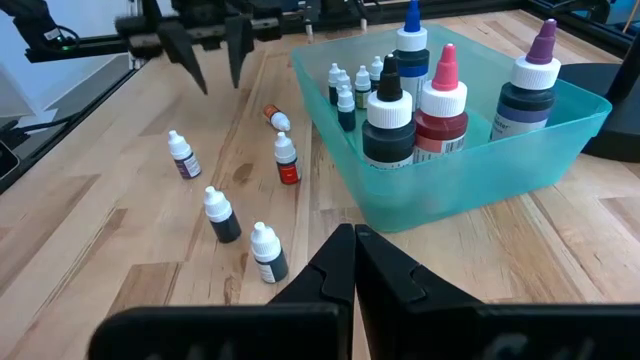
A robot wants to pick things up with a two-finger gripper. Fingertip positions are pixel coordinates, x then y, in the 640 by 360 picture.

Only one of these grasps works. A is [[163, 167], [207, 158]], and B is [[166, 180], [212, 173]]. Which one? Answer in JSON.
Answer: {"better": "A", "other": "misses"}

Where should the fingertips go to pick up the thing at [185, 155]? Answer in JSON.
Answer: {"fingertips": [[169, 161], [201, 163]]}

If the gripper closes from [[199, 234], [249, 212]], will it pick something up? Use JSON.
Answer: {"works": true}

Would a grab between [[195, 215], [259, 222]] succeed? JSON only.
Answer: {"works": true}

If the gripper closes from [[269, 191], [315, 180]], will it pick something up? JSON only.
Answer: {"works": false, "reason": "misses"}

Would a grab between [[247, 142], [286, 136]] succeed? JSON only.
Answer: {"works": false, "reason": "misses"}

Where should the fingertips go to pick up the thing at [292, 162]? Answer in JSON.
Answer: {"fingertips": [[267, 170], [309, 161]]}

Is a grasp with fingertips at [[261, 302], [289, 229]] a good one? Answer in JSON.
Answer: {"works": true}

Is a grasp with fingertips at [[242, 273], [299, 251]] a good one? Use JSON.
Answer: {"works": true}

